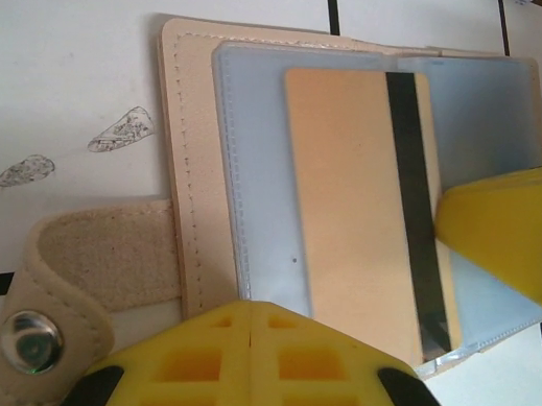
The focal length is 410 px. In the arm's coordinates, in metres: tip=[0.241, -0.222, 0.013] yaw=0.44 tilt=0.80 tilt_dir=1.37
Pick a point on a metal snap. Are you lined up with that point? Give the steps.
Metal snap: at (32, 342)
Going straight down, the gripper lands at: (238, 317)
Error right in the picture ≈ -0.046 m
Error up in the picture ≈ 0.004 m
Picture right, in the arm's axes = (cos(yaw), sin(yaw)) = (cos(0.44), sin(0.44)) = (0.905, 0.426)
Picture up, in the arm's axes = (-sin(yaw), cos(yaw)) = (-0.426, 0.905)
Move = error right × picture right + error up × picture up = -0.046 × (0.905, 0.426) + 0.004 × (-0.426, 0.905) = (-0.043, -0.016) m
Target = tip + move = (0.241, -0.222) + (-0.043, -0.016) = (0.198, -0.238) m
Length of the move = √((-0.043)² + (-0.016)²) = 0.046 m
Lined up (within 0.02 m)? 0.046 ≥ 0.02, so no
